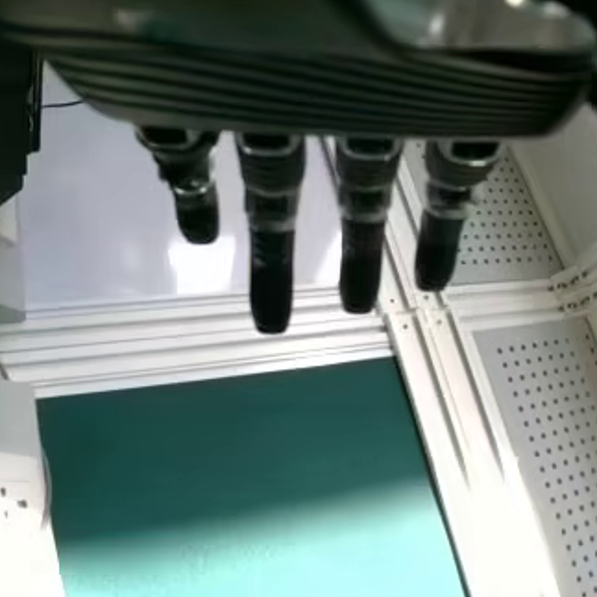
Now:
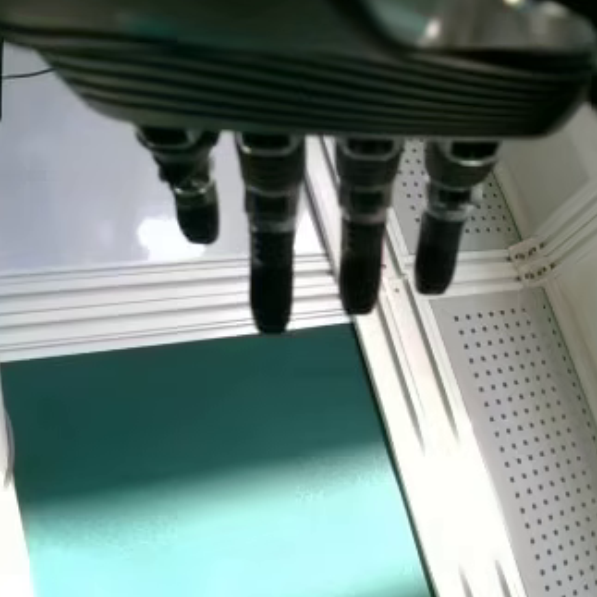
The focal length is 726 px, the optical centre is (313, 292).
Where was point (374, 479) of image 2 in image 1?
[417, 517]
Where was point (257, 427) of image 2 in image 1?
[300, 465]
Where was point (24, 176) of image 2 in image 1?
[60, 206]
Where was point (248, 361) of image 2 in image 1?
[289, 395]
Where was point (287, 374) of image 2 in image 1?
[330, 410]
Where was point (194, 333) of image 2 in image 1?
[236, 368]
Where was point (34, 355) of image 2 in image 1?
[70, 391]
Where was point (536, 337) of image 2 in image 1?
[580, 368]
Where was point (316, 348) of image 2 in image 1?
[358, 382]
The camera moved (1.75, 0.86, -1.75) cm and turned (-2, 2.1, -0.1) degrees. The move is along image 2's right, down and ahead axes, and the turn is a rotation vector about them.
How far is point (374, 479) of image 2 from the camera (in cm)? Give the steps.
Same point in image 1: (417, 517)
Lens distortion: too large to triangulate
Estimated depth ≈ 74.6 cm
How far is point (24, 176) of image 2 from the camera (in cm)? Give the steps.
Same point in image 1: (60, 206)
Lens distortion: too large to triangulate
Estimated depth ≈ 74.7 cm
